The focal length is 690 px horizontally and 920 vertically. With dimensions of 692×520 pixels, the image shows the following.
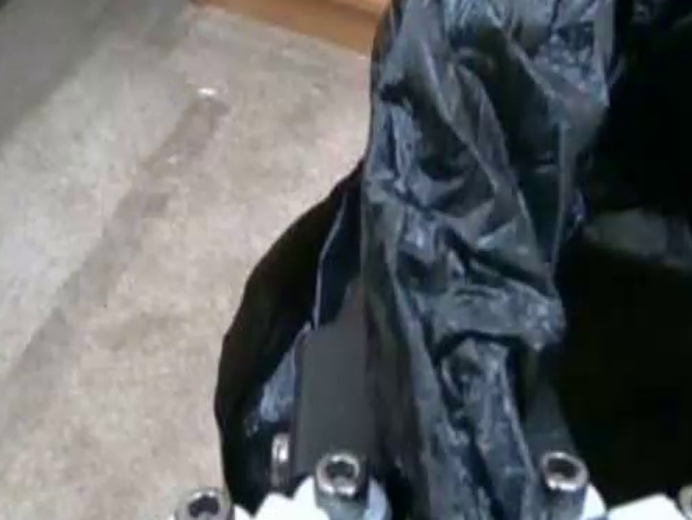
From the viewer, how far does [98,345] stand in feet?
2.031

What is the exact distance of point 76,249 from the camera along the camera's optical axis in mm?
691

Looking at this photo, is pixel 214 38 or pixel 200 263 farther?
pixel 214 38

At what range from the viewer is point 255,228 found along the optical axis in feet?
2.469

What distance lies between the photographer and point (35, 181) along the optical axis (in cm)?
74.6

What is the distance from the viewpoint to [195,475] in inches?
21.73

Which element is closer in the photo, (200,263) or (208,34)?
(200,263)

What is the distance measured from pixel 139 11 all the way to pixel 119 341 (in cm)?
51.2

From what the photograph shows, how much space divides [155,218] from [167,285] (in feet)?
0.274

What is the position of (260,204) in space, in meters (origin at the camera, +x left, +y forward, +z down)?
(0.096, 0.779, -0.046)

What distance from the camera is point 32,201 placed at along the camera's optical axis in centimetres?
72.3

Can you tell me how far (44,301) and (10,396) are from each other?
0.302 ft

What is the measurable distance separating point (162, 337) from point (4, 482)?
0.548ft

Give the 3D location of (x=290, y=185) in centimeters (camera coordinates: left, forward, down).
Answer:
(6.5, 81.0, -6.5)

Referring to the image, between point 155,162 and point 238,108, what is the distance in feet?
0.456

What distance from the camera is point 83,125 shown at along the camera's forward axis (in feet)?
2.692

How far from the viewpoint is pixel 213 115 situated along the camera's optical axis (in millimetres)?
876

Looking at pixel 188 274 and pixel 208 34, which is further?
pixel 208 34

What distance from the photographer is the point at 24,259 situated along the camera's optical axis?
67.2cm

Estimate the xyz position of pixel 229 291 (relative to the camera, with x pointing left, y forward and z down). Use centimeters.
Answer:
(11.5, 68.2, 2.4)

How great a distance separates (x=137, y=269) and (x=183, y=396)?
0.139 meters
